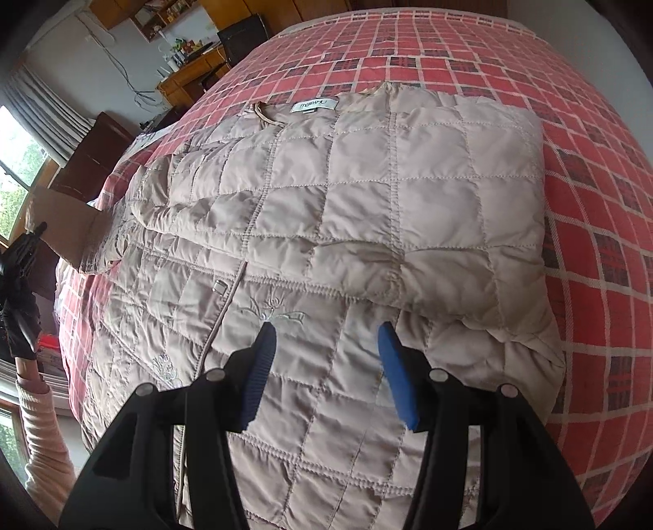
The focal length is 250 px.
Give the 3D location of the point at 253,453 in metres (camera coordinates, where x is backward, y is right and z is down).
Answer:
(-0.126, -0.049, 0.123)

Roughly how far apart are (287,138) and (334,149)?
51 mm

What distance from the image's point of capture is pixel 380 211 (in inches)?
6.38

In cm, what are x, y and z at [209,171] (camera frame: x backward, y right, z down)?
(-23.1, -12.5, -10.2)

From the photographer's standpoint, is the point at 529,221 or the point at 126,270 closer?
the point at 529,221

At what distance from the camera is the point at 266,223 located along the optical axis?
0.184 m

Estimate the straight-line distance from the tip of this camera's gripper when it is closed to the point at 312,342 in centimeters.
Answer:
2.6

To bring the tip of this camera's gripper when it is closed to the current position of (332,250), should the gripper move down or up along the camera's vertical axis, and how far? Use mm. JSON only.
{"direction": "up", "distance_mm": 47}

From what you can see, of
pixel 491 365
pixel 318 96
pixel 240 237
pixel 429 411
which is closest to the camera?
pixel 429 411

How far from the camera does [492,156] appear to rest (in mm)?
133

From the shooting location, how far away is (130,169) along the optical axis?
0.425m

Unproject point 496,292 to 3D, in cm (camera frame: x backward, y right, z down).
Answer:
(-11.1, 9.0, 1.3)

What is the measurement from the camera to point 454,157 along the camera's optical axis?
145 mm

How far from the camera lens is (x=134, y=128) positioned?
1807 millimetres

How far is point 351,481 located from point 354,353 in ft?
0.265

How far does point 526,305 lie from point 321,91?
35.1 cm

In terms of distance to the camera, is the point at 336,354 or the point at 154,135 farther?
the point at 154,135

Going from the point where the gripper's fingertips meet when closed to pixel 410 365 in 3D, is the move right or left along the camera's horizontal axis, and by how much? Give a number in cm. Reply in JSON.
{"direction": "right", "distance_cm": 2.9}

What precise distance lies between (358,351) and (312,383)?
3.4 cm

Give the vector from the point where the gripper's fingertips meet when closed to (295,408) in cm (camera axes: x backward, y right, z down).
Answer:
(-0.4, -2.1, 4.9)

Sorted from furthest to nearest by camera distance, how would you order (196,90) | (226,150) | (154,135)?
1. (196,90)
2. (154,135)
3. (226,150)

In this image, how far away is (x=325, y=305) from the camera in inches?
6.24

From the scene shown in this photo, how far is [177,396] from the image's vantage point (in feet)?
0.222

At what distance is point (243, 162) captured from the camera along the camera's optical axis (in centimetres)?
21.2

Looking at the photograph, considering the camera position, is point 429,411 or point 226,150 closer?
point 429,411

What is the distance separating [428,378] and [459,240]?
93 mm

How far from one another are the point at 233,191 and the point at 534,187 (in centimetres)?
24.8
